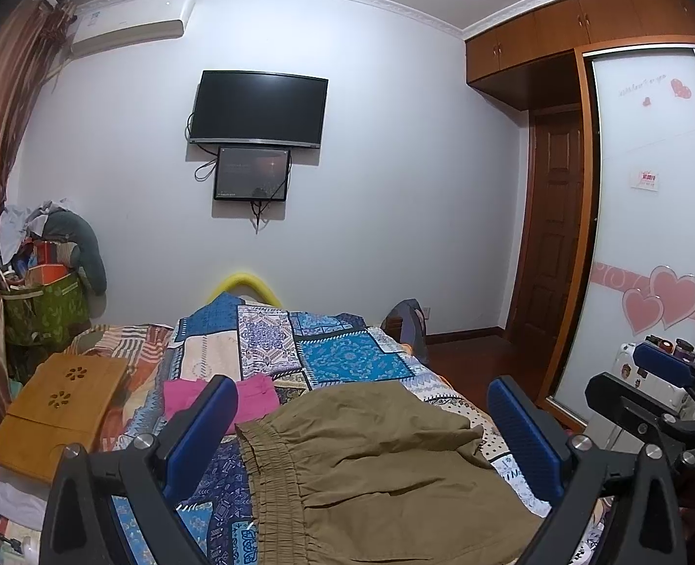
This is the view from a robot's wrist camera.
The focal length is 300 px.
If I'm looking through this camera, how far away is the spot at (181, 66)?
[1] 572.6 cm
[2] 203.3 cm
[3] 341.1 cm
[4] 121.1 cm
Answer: [4] 121.1 cm
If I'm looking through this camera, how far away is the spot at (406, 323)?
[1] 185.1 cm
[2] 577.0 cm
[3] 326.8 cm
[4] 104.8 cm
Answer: [1] 185.1 cm
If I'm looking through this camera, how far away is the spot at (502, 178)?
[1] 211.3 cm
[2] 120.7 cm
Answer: [1] 211.3 cm
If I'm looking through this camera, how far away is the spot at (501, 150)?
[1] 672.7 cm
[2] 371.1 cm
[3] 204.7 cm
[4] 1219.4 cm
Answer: [3] 204.7 cm
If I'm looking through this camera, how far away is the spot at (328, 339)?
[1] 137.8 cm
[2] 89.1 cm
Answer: [2] 89.1 cm
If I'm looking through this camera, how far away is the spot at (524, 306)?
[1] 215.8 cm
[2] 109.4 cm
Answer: [1] 215.8 cm
